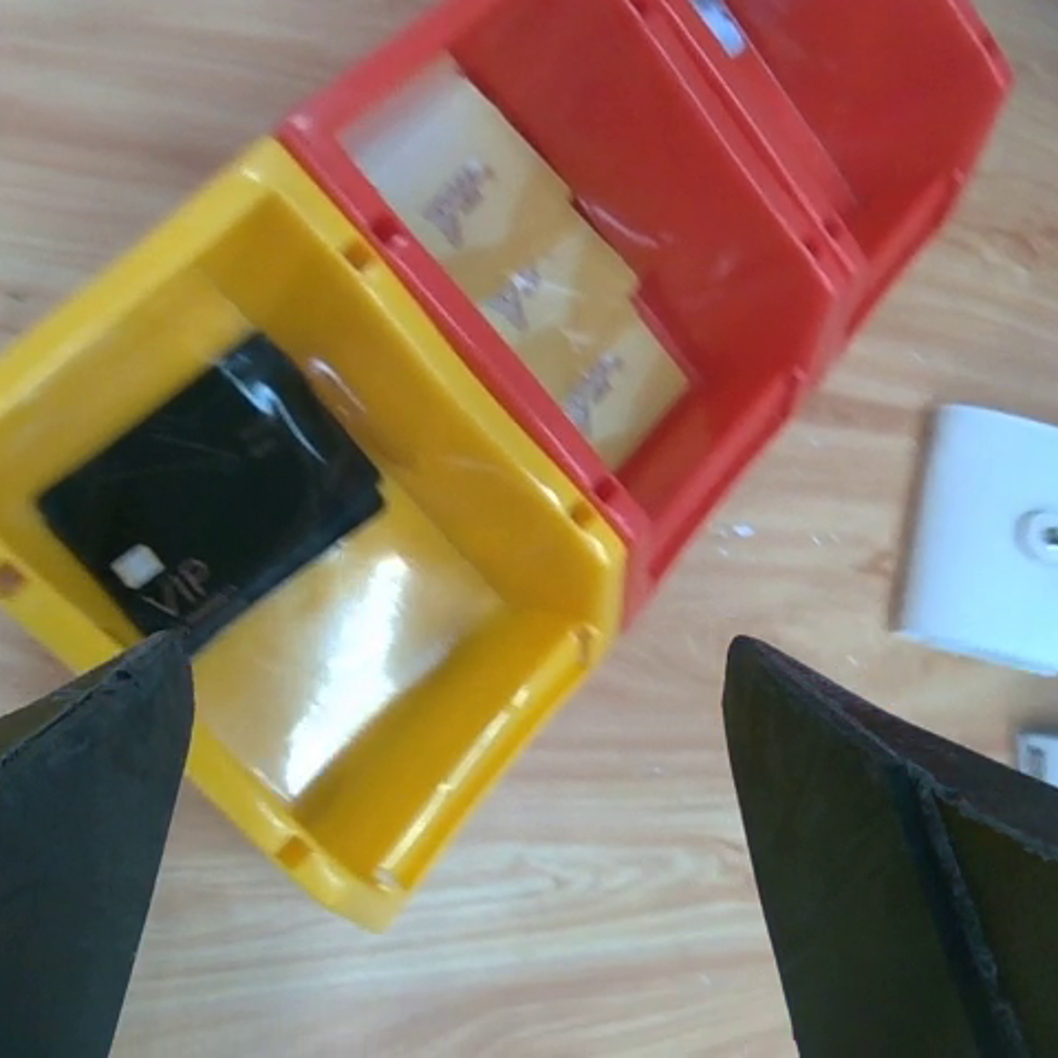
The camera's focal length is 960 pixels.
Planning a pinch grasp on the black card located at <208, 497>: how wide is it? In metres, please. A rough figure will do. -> It's about 0.09m across.
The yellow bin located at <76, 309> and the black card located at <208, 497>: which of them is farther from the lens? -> the black card
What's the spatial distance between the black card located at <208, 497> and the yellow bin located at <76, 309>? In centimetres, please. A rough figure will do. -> Roughly 9cm.
